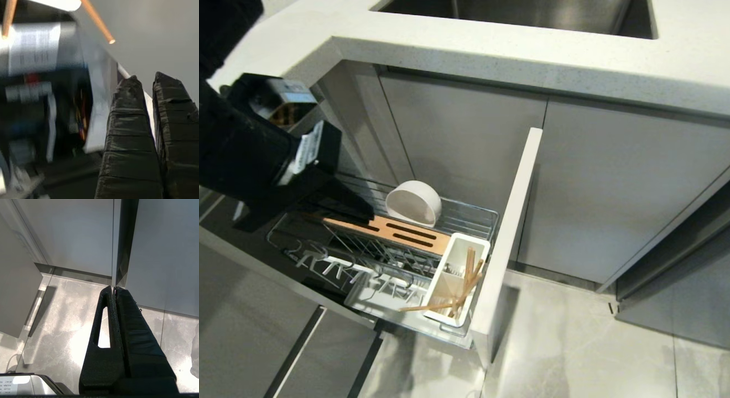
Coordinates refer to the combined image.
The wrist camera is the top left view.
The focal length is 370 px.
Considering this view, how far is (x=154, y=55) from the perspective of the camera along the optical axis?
0.311m

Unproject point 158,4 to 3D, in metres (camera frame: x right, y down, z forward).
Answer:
(0.050, -0.081, 0.310)

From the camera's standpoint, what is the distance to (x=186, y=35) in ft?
0.922

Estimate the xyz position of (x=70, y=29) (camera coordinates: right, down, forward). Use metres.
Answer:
(-0.060, -0.144, 0.759)

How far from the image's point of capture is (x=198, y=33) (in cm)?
27.1

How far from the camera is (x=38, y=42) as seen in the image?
0.736 meters

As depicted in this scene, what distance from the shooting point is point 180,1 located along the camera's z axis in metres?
0.289

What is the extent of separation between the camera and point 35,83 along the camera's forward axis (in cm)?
79.3

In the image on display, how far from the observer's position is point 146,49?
0.319 m

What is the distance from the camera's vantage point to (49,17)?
0.789 metres

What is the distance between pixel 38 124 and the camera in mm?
857

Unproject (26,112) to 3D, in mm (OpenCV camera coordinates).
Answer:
(-163, 27, 822)
